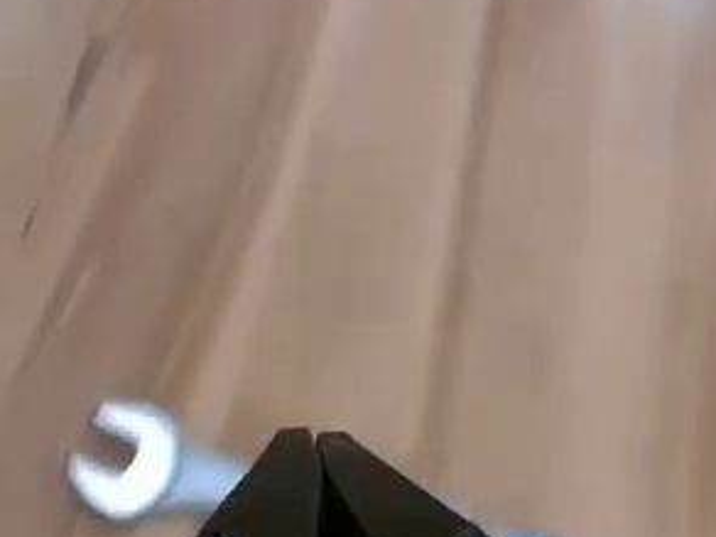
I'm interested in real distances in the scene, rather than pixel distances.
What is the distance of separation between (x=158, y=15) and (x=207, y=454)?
0.136m

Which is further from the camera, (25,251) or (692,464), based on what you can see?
(692,464)

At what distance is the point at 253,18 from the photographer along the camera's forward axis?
255mm

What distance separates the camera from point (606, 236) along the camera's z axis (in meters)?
0.278

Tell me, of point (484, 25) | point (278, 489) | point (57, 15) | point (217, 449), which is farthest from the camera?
point (484, 25)

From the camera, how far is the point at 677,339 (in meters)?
0.268

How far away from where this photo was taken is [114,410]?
0.569 ft

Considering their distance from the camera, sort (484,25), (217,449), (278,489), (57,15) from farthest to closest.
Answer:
1. (484,25)
2. (57,15)
3. (217,449)
4. (278,489)

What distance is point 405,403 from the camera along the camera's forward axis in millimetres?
211

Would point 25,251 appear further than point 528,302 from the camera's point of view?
No

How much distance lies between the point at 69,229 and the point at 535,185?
154mm

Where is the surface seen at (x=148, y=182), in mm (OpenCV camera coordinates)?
(-57, -23, 210)

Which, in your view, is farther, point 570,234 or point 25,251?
point 570,234

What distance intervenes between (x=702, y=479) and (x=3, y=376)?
7.78 inches

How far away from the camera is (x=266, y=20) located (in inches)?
10.12

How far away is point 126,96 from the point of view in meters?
0.220

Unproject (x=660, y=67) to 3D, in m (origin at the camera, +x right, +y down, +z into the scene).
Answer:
(0.116, -0.077, 0.337)

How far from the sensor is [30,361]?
0.172m

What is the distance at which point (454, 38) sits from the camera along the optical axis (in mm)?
292

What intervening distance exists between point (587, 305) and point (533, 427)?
0.051m

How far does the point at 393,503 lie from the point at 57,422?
11.4 cm

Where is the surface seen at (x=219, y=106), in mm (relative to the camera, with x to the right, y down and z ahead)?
(-41, -47, 233)
